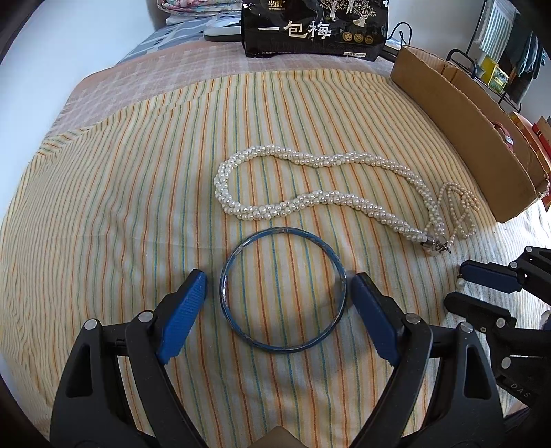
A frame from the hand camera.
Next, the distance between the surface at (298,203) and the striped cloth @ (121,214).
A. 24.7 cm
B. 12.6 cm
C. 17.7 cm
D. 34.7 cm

B.

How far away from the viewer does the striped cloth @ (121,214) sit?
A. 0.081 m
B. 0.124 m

B.

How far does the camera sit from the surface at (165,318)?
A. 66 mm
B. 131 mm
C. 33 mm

A.

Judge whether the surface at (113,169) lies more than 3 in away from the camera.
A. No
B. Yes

B.

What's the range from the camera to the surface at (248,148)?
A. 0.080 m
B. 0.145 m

B.

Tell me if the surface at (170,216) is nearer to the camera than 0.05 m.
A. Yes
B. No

B.

